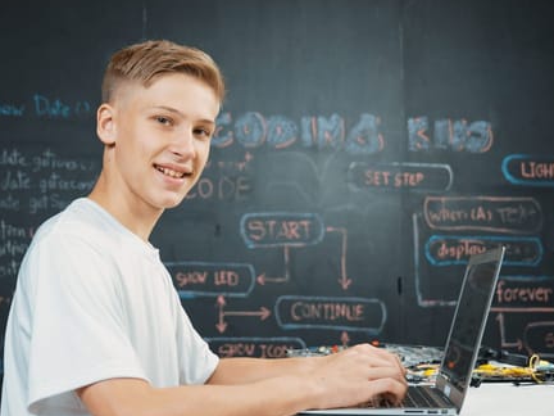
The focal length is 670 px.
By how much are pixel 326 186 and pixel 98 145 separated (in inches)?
44.7

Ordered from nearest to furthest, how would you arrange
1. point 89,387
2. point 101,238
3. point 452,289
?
point 89,387 → point 101,238 → point 452,289

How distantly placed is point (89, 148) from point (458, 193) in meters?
1.84

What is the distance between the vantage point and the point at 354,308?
3282 mm

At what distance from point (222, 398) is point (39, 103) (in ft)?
8.71

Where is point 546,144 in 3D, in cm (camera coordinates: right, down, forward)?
(137, -32, 352)

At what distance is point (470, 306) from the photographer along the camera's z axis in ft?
4.19

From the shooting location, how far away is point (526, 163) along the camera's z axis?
11.5ft

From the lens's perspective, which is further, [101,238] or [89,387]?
[101,238]

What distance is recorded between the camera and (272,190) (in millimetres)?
3317

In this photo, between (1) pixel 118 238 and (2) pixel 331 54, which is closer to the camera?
(1) pixel 118 238

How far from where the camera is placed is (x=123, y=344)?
949 mm

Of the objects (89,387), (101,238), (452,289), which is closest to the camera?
(89,387)

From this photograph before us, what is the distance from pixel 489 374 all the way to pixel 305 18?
93.1 inches

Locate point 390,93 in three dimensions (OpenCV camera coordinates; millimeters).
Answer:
(570, -578, 3444)

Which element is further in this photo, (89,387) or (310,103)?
(310,103)

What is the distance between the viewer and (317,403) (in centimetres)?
101

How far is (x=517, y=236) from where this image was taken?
11.3ft

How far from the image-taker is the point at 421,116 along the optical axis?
344 cm

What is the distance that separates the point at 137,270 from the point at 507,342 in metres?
2.69

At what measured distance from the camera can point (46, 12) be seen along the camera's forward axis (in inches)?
130

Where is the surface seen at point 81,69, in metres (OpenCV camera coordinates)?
(-0.97, -0.68, 3.29)

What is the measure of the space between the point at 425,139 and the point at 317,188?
1.97 ft
